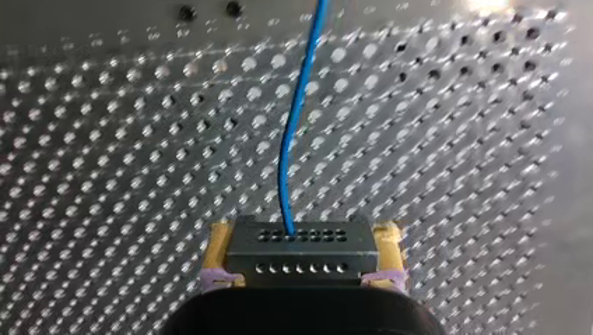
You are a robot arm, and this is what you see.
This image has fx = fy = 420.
the spot at pixel column 3, row 310 distance from lens - 38.3 centimetres
the spot at pixel column 581, row 34 z-depth - 26.1 centimetres
sensor-to-spot at pixel column 9, row 123 distance - 30.8 centimetres
the spot at pixel column 487, row 194/the spot at pixel column 532, row 50 farther from lens - the spot at pixel column 487, row 194
the spot at pixel column 557, row 286 depth (from camera) - 33.7 centimetres
the spot at pixel column 195, row 23 distance from viewpoint - 27.2 centimetres
